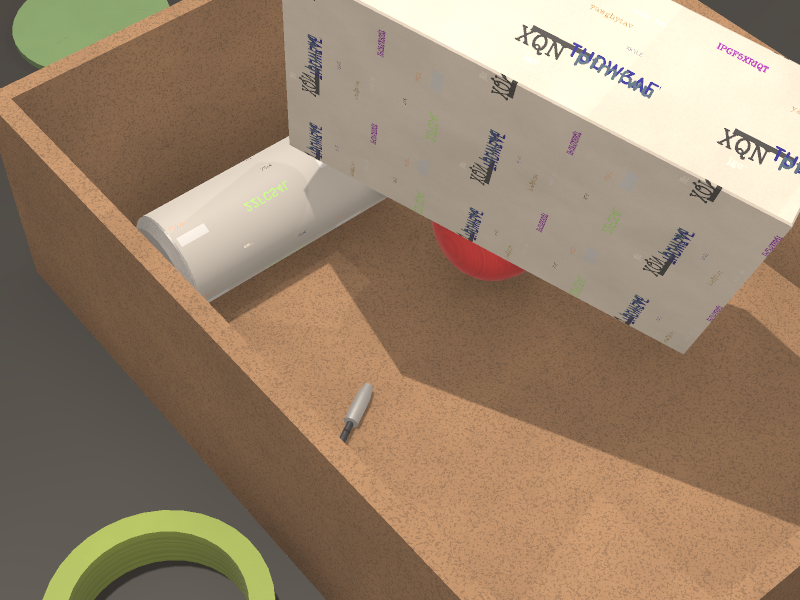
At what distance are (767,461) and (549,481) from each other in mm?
101

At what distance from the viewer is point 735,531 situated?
64.9 centimetres

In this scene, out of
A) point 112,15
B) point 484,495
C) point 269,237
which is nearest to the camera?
point 484,495

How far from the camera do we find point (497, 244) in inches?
26.85

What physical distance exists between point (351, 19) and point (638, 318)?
0.679 feet

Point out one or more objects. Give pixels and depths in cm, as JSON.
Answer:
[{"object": "can", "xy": [253, 217], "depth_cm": 71.6}]

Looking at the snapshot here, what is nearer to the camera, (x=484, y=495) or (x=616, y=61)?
(x=616, y=61)

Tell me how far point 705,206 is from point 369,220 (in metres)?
0.27

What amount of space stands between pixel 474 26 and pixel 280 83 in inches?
10.10

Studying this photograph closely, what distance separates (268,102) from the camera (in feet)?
2.58

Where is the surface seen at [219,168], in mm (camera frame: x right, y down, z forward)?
(-98, -71, 791)

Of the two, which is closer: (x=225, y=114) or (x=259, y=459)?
(x=259, y=459)

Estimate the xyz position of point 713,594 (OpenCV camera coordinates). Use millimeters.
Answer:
(135, 127, 628)

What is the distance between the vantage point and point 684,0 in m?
0.71

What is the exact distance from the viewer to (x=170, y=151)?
0.76m

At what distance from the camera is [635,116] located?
0.54 metres

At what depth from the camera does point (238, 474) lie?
25.39 inches

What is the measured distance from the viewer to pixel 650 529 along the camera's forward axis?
0.65 m
